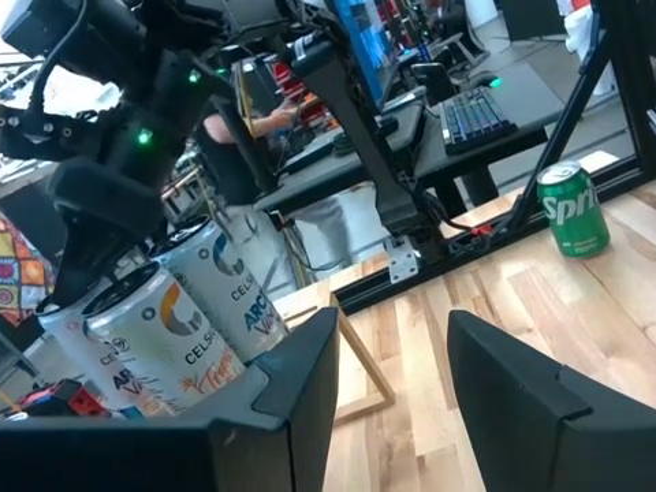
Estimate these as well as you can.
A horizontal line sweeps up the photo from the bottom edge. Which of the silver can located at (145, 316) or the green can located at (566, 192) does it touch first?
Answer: The silver can.
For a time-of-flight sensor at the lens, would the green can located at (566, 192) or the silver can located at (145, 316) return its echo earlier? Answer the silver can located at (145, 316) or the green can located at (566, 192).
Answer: The silver can.
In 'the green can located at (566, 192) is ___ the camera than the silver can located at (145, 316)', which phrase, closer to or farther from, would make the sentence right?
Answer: Farther from.
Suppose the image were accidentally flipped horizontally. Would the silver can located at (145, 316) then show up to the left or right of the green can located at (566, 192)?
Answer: Right.
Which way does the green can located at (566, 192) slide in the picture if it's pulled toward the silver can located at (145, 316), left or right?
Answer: Left.
